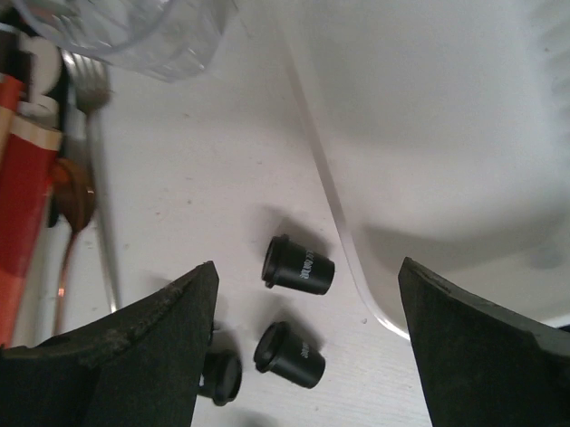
Q1. So is the spot at pixel x=33, y=284 further from the camera than 500 millimeters, would you say?
A1. Nope.

Q2. Where along the depth axis is the spot at pixel x=419, y=412, counting from the camera?
A2. 255 millimeters.

Q3. How far is the spot at pixel x=381, y=349 located from the spot at pixel x=98, y=220?
A3. 225 millimeters.

Q4. If you measured straight from the spot at pixel x=437, y=175 to the spot at pixel x=20, y=30 with a ruler, what would you get?
A4. 289 millimeters.

